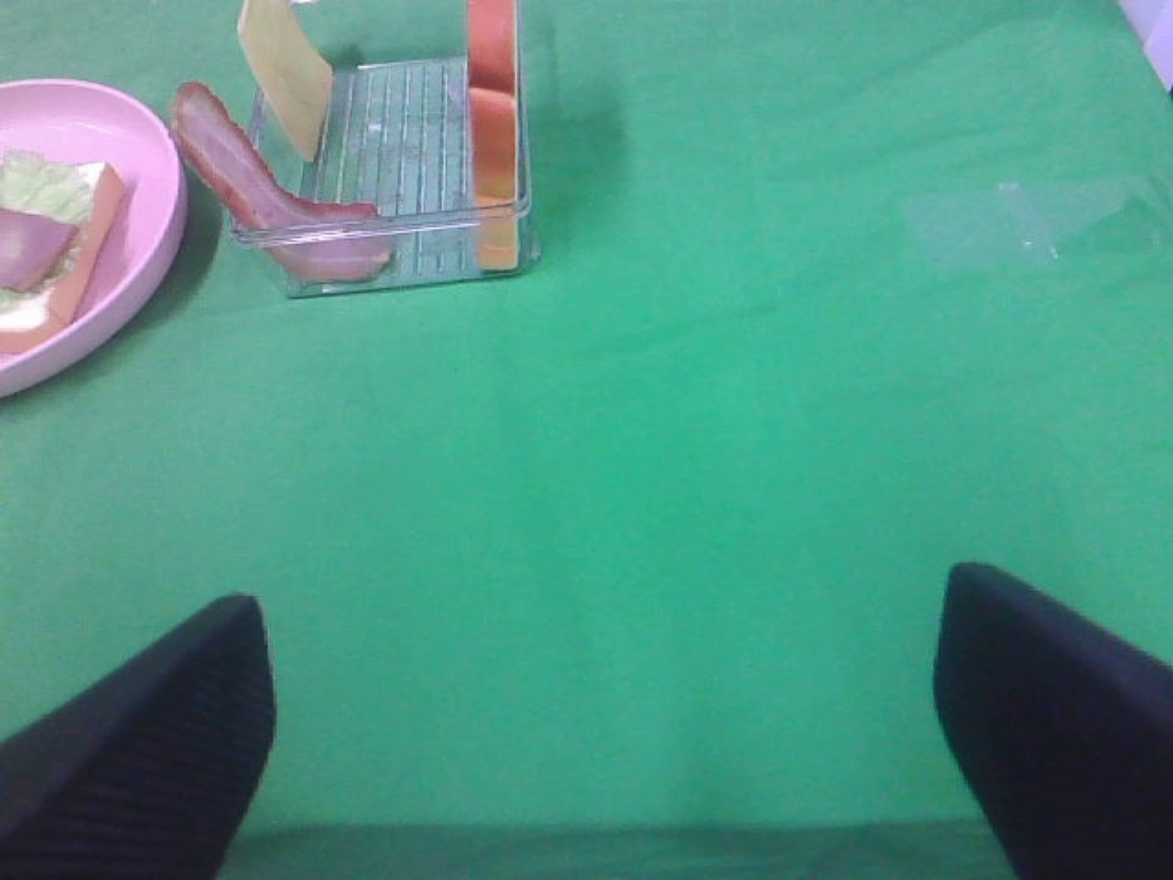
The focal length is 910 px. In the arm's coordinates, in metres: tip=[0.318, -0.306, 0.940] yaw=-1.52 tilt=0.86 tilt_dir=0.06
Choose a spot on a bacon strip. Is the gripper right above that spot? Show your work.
Bacon strip: at (217, 147)
Where the gripper would land: (579, 800)
Gap right in the picture ≈ -0.151 m
Gap up in the picture ≈ 0.253 m
Picture right, in the arm's axes = (cos(yaw), sin(yaw)) = (cos(-1.52), sin(-1.52)) = (0.051, -0.999)
Picture up, in the arm's axes = (-sin(yaw), cos(yaw)) = (0.999, 0.051)
Move = gap right × picture right + gap up × picture up = -0.151 × (0.051, -0.999) + 0.253 × (0.999, 0.051) = (0.245, 0.164) m
New position = tip + move = (0.318, -0.306) + (0.245, 0.164) = (0.563, -0.142) m
Length of the move = √(0.245² + 0.164²) = 0.295 m
Lined up (within 0.02 m)? 0.295 ≥ 0.02, so no
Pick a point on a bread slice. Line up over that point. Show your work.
Bread slice: at (43, 312)
Where the gripper would land: (579, 800)
Gap right in the picture ≈ -0.236 m
Gap up in the picture ≈ 0.204 m
Picture right, in the arm's axes = (cos(yaw), sin(yaw)) = (cos(-1.52), sin(-1.52)) = (0.051, -0.999)
Picture up, in the arm's axes = (-sin(yaw), cos(yaw)) = (0.999, 0.051)
Move = gap right × picture right + gap up × picture up = -0.236 × (0.051, -0.999) + 0.204 × (0.999, 0.051) = (0.192, 0.246) m
New position = tip + move = (0.318, -0.306) + (0.192, 0.246) = (0.510, -0.060) m
Length of the move = √(0.192² + 0.246²) = 0.312 m
Lined up already (within 0.02 m)? 0.312 ≥ 0.02, so no
